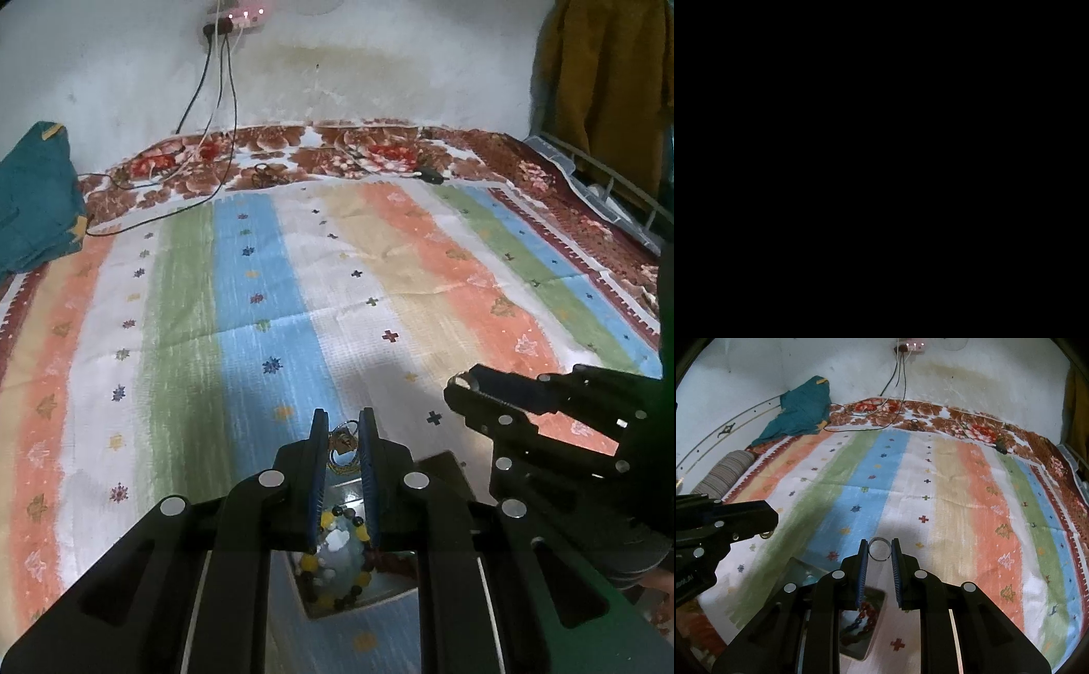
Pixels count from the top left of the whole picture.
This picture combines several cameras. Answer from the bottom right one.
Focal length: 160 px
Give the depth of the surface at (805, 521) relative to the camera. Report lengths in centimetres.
~31.0 centimetres.
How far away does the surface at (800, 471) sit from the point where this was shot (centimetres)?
~44.2 centimetres.
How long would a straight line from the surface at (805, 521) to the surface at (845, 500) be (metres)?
~0.101 metres.
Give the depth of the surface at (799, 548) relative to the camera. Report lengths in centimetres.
~26.3 centimetres.
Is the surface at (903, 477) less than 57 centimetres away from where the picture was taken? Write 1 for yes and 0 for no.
1
